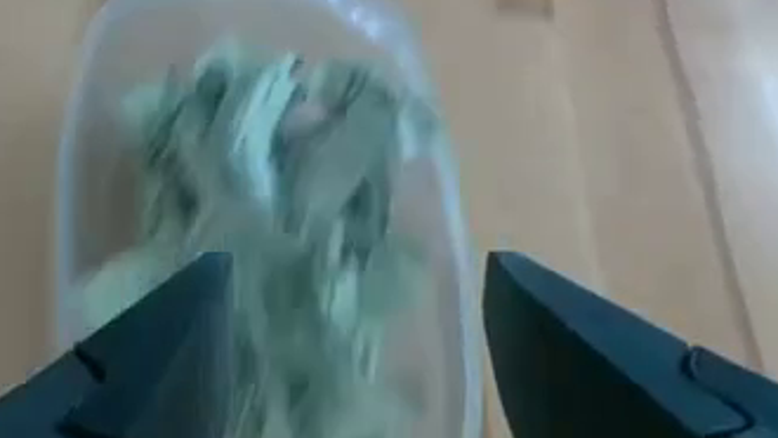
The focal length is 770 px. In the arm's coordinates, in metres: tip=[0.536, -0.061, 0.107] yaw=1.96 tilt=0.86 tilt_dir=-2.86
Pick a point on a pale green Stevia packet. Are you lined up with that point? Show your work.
Pale green Stevia packet: at (279, 135)
Going straight down, the gripper lands at: (311, 395)
Error right in the picture ≈ -0.009 m
Error up in the picture ≈ 0.063 m
Picture right, in the arm's axes = (cos(yaw), sin(yaw)) = (cos(1.96), sin(1.96)) = (-0.379, 0.925)
Picture up, in the arm's axes = (-sin(yaw), cos(yaw)) = (-0.925, -0.379)
Move = error right × picture right + error up × picture up = -0.009 × (-0.379, 0.925) + 0.063 × (-0.925, -0.379) = (-0.055, -0.032) m
Goal = tip + move = (0.536, -0.061) + (-0.055, -0.032) = (0.481, -0.093) m
Distance to move = √((-0.055)² + (-0.032)²) = 0.064 m
Lined up (within 0.02 m)? 0.064 ≥ 0.02, so no
